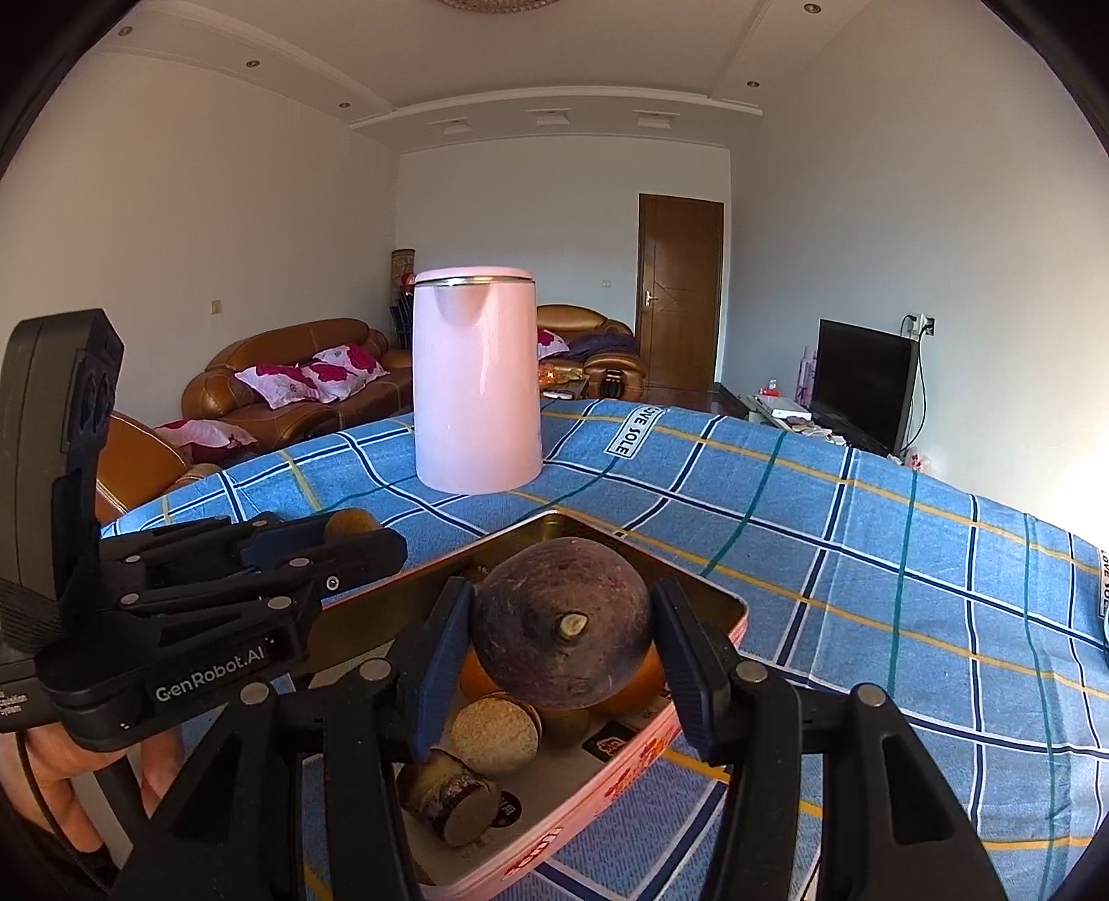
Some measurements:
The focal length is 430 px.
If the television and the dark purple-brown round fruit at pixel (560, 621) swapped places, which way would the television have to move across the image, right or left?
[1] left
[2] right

1

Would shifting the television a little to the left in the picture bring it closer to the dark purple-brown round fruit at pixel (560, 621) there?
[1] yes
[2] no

1

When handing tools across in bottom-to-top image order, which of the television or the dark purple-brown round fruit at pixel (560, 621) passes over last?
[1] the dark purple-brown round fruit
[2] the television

2

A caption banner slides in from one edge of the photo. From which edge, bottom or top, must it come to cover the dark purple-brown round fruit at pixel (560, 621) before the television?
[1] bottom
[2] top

1

